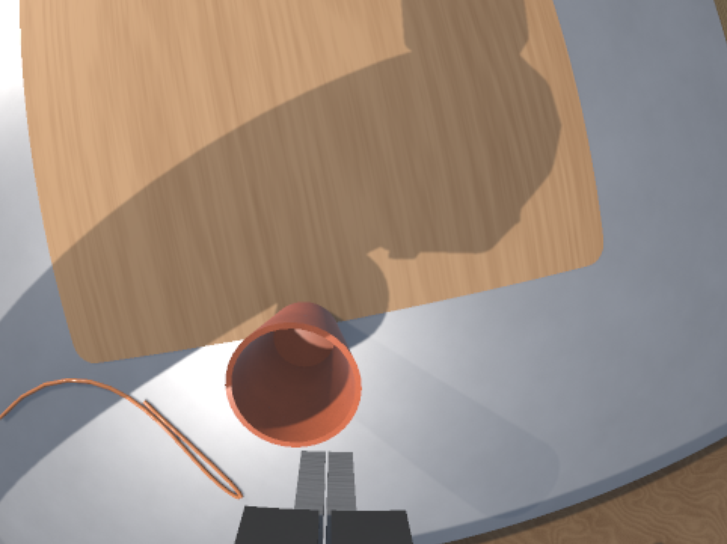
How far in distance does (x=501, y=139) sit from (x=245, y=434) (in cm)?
26.7

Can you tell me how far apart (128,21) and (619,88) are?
1.148ft

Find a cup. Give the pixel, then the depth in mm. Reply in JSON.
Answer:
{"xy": [294, 378], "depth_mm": 286}

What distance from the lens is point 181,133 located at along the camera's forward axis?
280 millimetres

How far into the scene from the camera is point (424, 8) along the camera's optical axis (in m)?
0.28

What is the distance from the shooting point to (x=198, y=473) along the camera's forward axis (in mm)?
318

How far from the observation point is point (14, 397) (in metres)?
0.30

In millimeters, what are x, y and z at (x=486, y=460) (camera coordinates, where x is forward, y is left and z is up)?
(329, -93, -141)

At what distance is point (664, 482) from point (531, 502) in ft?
0.49

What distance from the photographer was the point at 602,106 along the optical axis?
293mm

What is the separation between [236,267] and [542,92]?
0.23 m

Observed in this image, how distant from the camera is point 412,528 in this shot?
0.34 meters

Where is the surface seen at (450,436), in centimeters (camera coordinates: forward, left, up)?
(32.3, -6.3, -11.8)

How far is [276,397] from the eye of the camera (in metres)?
0.26

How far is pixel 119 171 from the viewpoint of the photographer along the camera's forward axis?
0.921 ft
